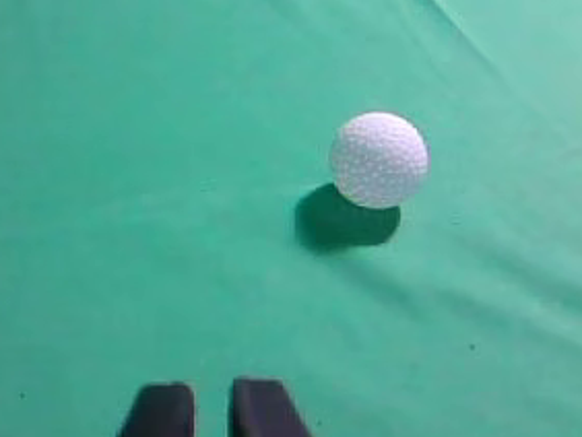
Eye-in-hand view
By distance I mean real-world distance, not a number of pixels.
Measured point to point, the point at (x=289, y=114) and the point at (x=343, y=396) are seventeen centimetres apart.
Comparing the point at (x=157, y=260) and the point at (x=376, y=106), the more distant object is the point at (x=376, y=106).
Seen from the camera, the point at (x=164, y=363) lies at a depth of thirty-five centimetres.
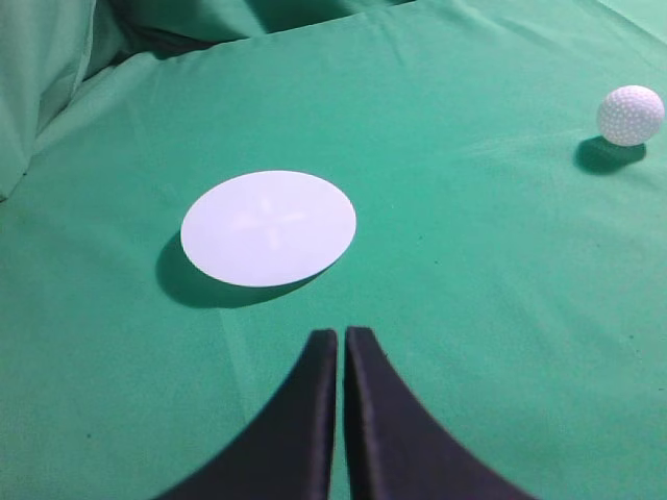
Measured point to point, the point at (x=250, y=333) and the point at (x=274, y=25) are fifty-two centimetres apart.
Comparing the point at (x=499, y=150) and the point at (x=75, y=128), the more distant object is the point at (x=75, y=128).
Seen from the camera, the point at (x=250, y=333) lies at a depth of twenty-nine centimetres.
